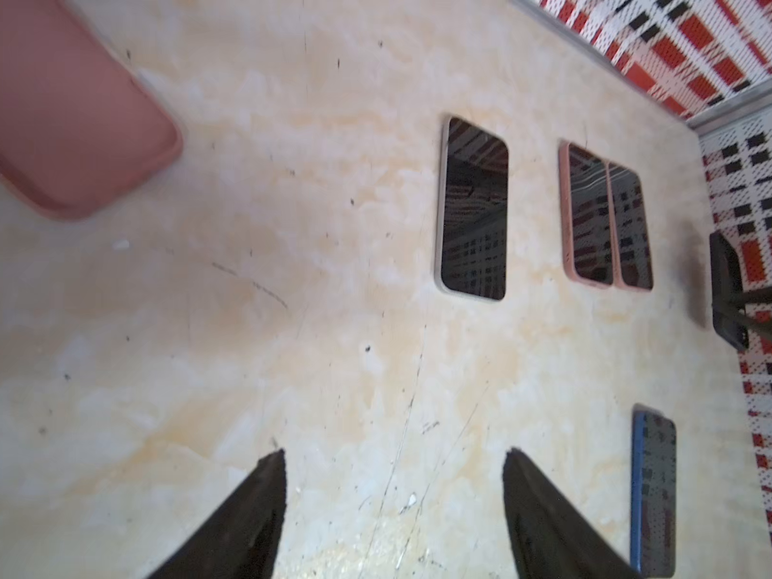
Prompt: What would the phone at (471, 258) measure tip to tip? Answer in centimetres. Number only.
Response: 14.4

Prompt: Give me the depth of the pink case at (30, 93). Answer in centimetres. Number only.
Response: 15.6

Prompt: Tell me the distance between the camera and the phone at (471, 258). Answer in centimetres. Number only.
Response: 26.9

